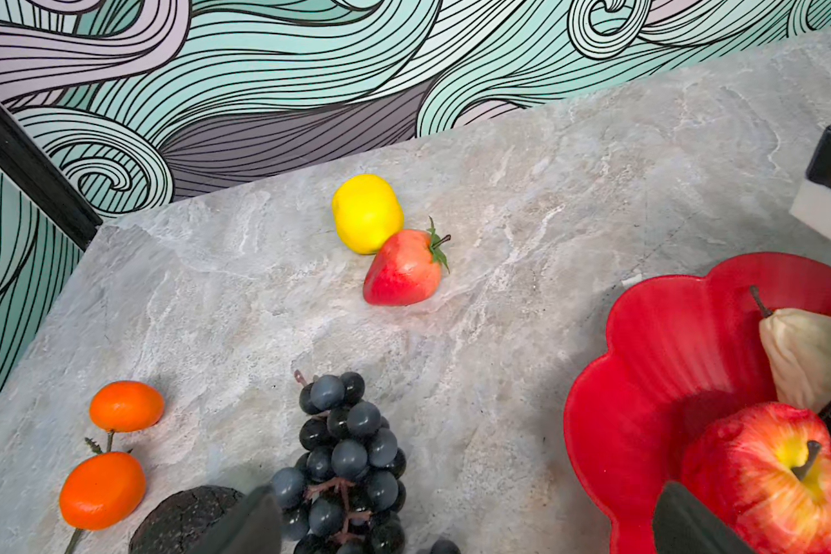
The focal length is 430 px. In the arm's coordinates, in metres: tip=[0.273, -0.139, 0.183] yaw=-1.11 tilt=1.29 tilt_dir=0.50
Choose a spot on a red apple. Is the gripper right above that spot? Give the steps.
Red apple: at (773, 485)
Spot straight below the gripper: below the image
Gap right in the image ~ 0.119 m
Gap up in the image ~ 0.038 m
Image right, in the arm's axes = (cos(yaw), sin(yaw)) = (cos(-1.11), sin(-1.11)) = (0.445, -0.896)
Image up, in the arm's axes = (-sin(yaw), cos(yaw)) = (0.896, 0.445)
Move = gap right * image right + gap up * image up = 0.119 * (0.445, -0.896) + 0.038 * (0.896, 0.445) = (0.087, -0.090) m
Goal = tip + move = (0.273, -0.139) + (0.087, -0.090) = (0.360, -0.229) m
Distance to move = sqrt(0.087**2 + (-0.090)**2) = 0.125 m
Lined up (within 0.02 m)? 0.125 >= 0.02, so no
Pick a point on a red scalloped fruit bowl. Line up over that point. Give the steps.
Red scalloped fruit bowl: at (659, 337)
Spot straight below the gripper: below the image
Gap right in the image ~ 0.106 m
Gap up in the image ~ 0.134 m
Image right, in the arm's axes = (cos(yaw), sin(yaw)) = (cos(-1.11), sin(-1.11)) = (0.445, -0.896)
Image up, in the arm's axes = (-sin(yaw), cos(yaw)) = (0.896, 0.445)
Move = gap right * image right + gap up * image up = 0.106 * (0.445, -0.896) + 0.134 * (0.896, 0.445) = (0.167, -0.035) m
Goal = tip + move = (0.273, -0.139) + (0.167, -0.035) = (0.440, -0.174) m
Distance to move = sqrt(0.167**2 + (-0.035)**2) = 0.171 m
Already lined up (within 0.02 m)? 0.171 >= 0.02, so no
